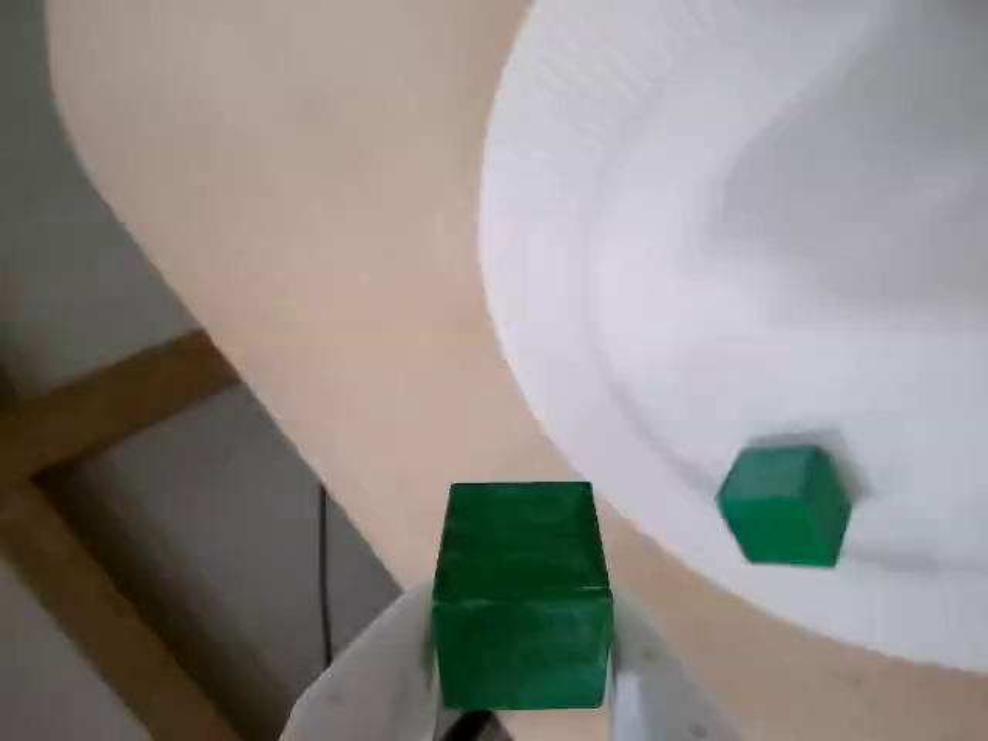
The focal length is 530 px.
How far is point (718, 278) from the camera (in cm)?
13.5
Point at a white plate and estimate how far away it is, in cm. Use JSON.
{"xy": [735, 199], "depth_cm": 12.2}
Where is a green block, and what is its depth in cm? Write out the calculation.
Position in the image: (783, 502)
Endpoints: (784, 446), (784, 564)
Span in pixels = 564 − 446 = 118 px
Actual span ≈ 3.2 cm
Depth = focal length × actual span ÷ span in pixels = 530 × 3.2 ÷ 118 = 14.4 cm
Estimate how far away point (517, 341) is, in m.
0.177
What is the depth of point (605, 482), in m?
0.188
